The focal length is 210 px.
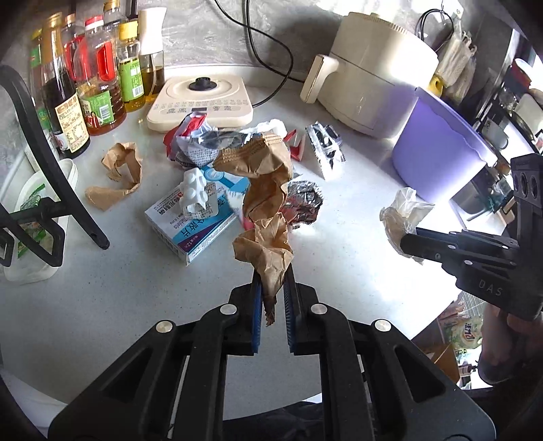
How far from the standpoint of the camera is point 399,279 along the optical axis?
209mm

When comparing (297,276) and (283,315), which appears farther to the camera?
(297,276)

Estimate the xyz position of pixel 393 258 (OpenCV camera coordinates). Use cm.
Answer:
(15.4, 5.1, 22.5)

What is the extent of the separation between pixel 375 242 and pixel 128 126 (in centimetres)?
42.3

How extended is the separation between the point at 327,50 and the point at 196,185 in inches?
20.33

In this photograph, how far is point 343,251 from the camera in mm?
217

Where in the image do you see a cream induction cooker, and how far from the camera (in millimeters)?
(200, 102), 296 millimeters

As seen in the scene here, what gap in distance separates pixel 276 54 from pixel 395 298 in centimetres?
54.3

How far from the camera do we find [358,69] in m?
0.29

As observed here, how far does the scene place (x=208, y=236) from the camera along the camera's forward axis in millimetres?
177

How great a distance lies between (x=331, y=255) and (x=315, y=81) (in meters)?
0.33

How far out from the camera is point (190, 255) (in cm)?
16.6

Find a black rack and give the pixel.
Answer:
(51, 176)

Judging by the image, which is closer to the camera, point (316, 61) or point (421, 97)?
point (421, 97)

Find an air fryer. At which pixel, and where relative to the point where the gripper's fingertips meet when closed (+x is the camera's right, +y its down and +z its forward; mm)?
[380, 75], offset (197, -290, 141)

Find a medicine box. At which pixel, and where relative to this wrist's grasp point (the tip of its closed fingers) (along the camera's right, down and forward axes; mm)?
[190,224], offset (-70, -29, 44)

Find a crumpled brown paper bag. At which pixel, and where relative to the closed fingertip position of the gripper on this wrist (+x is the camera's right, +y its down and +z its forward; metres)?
[265, 200], offset (-0.003, -0.044, -0.012)

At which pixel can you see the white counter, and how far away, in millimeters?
[119,305], 137 millimeters

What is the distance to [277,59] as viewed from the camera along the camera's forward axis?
1.339 feet

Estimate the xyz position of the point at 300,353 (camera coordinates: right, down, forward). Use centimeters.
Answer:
(1.1, 5.2, 6.7)

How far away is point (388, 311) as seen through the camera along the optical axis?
0.18 metres

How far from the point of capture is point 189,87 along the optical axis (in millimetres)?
322

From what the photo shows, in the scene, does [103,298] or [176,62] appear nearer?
[103,298]
